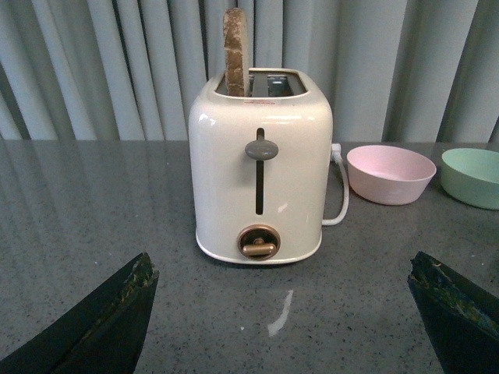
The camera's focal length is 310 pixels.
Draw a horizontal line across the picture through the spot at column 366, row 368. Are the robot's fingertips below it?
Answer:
No.
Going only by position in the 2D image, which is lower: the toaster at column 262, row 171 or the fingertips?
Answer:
In the 2D image, the fingertips appear lower than the toaster at column 262, row 171.
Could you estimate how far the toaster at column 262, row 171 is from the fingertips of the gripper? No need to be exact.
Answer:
About 15 cm straight-line.
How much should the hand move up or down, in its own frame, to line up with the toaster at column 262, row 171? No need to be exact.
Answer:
Go 4 cm down.
